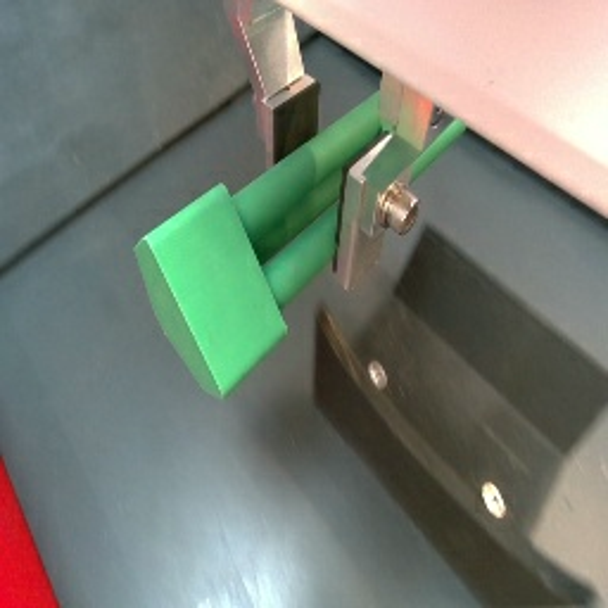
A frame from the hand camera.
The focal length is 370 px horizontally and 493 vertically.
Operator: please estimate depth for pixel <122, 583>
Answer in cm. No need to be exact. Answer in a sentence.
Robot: I'd say 19 centimetres.
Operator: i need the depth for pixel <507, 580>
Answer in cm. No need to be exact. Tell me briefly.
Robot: 15 centimetres from the camera.
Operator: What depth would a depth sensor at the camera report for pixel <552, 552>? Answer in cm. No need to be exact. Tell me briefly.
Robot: Depth: 19 centimetres.
